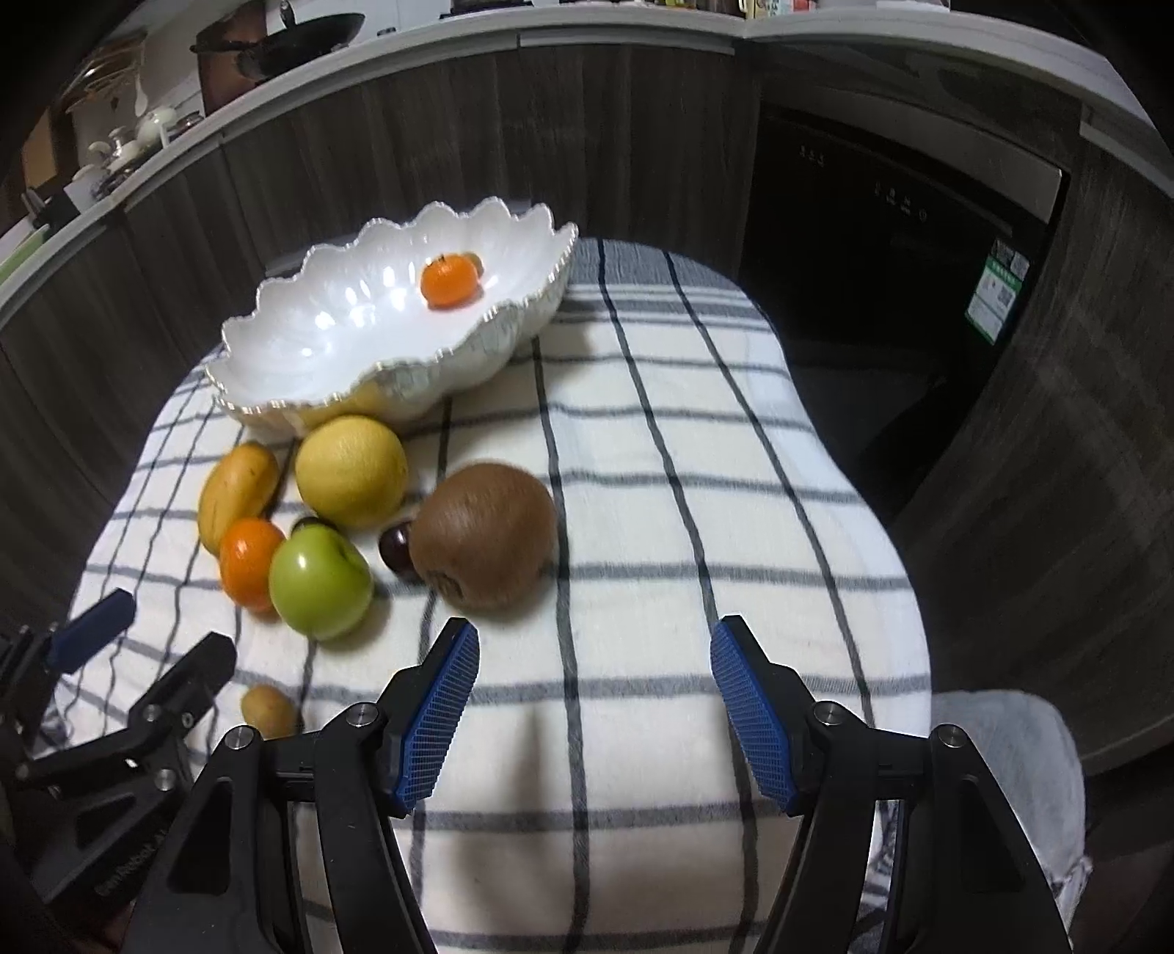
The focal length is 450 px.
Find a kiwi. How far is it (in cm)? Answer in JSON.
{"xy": [483, 545], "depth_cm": 15.9}
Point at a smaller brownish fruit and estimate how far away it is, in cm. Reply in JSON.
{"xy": [474, 263], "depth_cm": 33.9}
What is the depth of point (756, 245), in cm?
67.6
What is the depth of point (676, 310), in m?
0.329
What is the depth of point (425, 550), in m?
0.162
